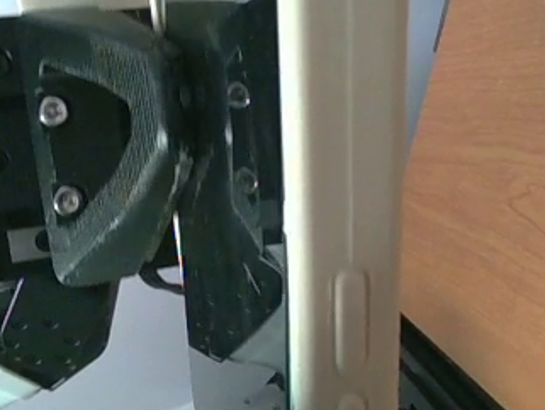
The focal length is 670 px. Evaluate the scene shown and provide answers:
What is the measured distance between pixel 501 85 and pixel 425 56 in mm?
211

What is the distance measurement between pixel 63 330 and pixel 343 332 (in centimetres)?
24.5

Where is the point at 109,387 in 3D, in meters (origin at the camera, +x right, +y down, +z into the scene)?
(-0.182, 0.202, 0.723)

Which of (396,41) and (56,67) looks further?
(56,67)

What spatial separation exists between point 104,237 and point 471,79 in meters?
0.456

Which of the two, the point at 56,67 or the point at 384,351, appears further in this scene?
the point at 56,67

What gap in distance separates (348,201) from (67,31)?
9.6cm

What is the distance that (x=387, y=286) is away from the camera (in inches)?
2.59

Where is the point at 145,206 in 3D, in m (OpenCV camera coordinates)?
(-0.024, 0.000, 0.124)

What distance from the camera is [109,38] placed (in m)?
0.121

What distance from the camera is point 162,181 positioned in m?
0.116

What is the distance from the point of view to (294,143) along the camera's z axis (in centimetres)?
6.1

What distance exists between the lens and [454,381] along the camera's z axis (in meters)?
0.461

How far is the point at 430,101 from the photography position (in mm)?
608

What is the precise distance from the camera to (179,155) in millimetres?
111

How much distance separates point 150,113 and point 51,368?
0.228 m

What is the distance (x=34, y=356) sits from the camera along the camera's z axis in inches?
11.72

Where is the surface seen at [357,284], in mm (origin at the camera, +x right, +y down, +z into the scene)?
(8, 8, 65)

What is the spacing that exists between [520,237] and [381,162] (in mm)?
390

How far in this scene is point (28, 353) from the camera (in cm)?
29.6
